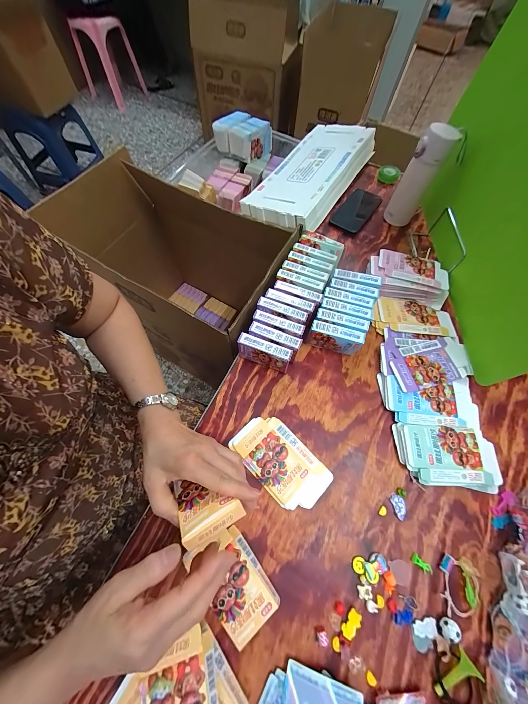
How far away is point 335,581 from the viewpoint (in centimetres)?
34.7

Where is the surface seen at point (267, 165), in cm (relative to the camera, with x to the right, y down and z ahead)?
(1.2, -62.6, 83.7)

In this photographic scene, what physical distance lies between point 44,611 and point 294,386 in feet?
1.53

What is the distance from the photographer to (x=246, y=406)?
44.1cm

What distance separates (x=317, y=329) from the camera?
1.424 feet

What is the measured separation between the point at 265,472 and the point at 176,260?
96.2 centimetres

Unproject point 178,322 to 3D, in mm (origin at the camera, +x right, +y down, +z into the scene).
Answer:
(-190, -66, 554)

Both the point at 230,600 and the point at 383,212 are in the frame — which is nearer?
the point at 230,600

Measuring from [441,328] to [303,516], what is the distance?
438 mm

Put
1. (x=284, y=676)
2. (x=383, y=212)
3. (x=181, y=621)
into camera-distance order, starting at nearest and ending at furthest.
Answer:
(x=181, y=621)
(x=284, y=676)
(x=383, y=212)

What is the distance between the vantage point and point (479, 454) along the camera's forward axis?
403mm

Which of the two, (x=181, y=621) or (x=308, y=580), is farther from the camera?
(x=308, y=580)

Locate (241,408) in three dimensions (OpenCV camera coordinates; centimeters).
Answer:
(-3.9, 10.1, 43.9)

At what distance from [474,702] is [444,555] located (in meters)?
0.14

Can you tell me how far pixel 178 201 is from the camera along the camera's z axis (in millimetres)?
691

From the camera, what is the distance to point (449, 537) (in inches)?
14.76

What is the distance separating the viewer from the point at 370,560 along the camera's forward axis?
0.35 metres

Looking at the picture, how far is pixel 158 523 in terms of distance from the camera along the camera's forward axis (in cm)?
36.2

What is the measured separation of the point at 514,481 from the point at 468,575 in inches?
6.73

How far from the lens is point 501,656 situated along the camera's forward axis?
1.029 ft

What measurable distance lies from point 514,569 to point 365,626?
0.743ft

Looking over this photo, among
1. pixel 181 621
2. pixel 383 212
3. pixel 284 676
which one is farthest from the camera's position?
pixel 383 212

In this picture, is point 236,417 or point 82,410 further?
point 236,417
